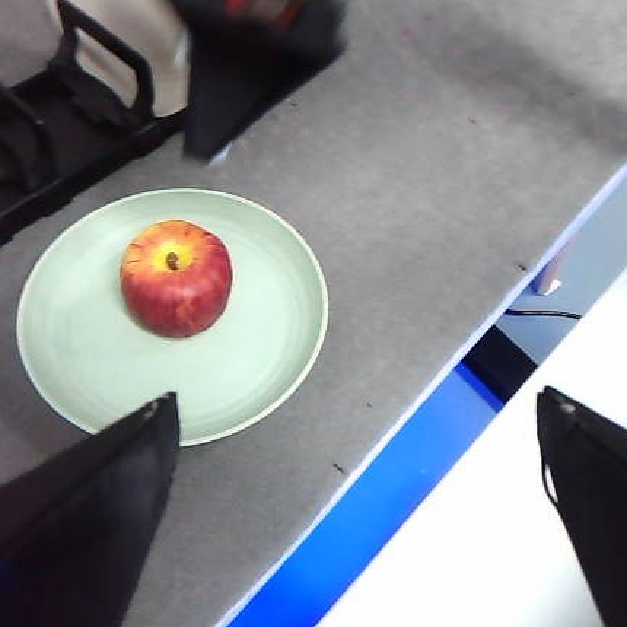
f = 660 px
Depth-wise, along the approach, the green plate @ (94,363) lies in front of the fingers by 278 millimeters.
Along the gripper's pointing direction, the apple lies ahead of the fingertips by 278 millimeters.
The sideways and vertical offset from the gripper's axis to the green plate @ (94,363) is 176 millimeters left and 136 millimeters down.
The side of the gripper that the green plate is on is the left.
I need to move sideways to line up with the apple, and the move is 116 millimeters left.
